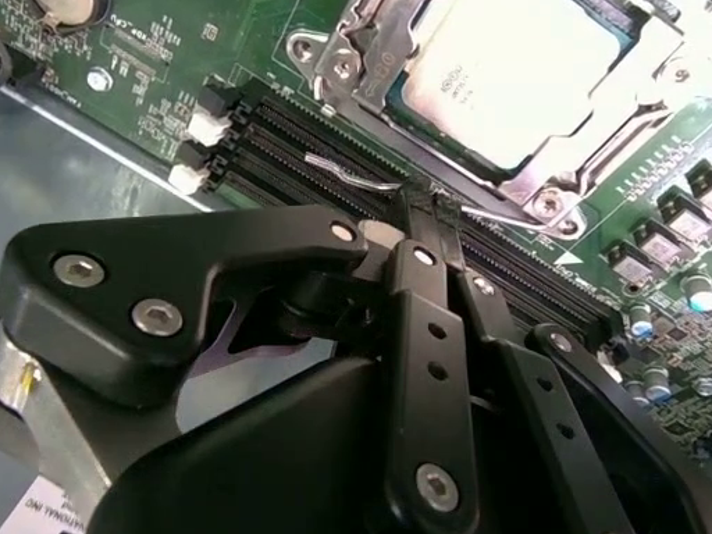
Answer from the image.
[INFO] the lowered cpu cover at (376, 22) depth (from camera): 14 centimeters
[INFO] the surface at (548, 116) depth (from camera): 14 centimeters
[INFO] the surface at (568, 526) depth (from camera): 7 centimeters
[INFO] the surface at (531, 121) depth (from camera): 14 centimeters
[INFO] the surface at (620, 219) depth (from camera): 16 centimeters
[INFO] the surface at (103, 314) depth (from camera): 7 centimeters
